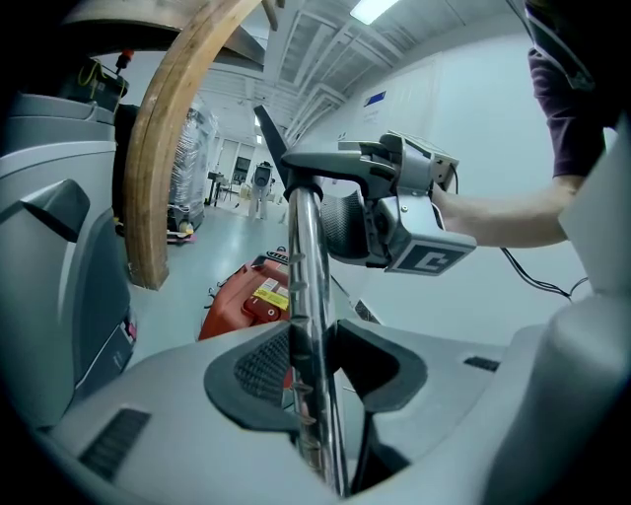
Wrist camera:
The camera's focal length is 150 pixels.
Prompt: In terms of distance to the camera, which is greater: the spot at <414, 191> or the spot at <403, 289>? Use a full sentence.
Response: In this photo, of the spot at <414, 191> and the spot at <403, 289>, the more distant one is the spot at <403, 289>.

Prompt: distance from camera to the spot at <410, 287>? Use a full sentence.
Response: The distance between the camera and the spot at <410, 287> comes out to 66.2 centimetres.

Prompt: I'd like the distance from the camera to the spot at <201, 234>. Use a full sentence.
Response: Looking through the camera, the spot at <201, 234> is about 118.1 centimetres away.

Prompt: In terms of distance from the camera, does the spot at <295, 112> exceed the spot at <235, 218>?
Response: yes

